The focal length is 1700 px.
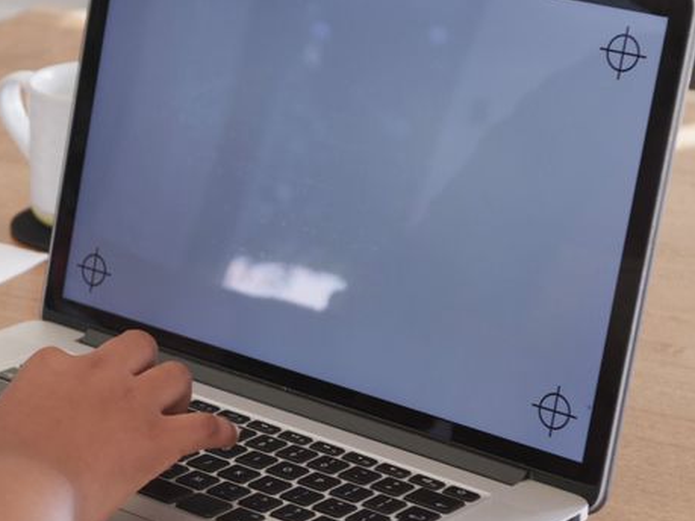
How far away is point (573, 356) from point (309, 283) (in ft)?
0.50

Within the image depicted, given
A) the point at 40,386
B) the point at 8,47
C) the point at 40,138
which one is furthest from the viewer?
the point at 8,47

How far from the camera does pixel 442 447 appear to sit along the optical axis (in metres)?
0.86

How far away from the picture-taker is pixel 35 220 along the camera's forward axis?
1.19 meters

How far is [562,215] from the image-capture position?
824mm

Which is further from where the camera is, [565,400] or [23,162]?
[23,162]

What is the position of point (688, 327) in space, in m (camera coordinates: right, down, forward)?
(0.21, 0.04, 1.08)

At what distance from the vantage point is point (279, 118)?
91 cm

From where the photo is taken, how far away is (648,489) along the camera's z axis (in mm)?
881

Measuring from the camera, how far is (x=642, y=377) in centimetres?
102

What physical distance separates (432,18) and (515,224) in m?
0.12

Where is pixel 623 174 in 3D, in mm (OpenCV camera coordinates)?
(128, -40, 809)

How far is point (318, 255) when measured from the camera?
0.90 m

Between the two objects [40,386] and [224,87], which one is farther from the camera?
[224,87]

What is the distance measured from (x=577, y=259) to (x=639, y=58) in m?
0.10

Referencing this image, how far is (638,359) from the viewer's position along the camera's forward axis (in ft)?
3.40

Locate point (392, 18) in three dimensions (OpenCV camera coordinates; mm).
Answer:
(23, -124, 882)

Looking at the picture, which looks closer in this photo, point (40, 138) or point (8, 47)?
point (40, 138)

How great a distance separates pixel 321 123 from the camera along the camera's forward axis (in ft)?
2.95

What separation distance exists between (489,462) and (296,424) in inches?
4.1

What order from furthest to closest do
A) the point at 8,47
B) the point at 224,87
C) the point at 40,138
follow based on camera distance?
the point at 8,47
the point at 40,138
the point at 224,87

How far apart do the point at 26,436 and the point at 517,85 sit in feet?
0.97

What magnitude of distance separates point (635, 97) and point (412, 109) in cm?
12
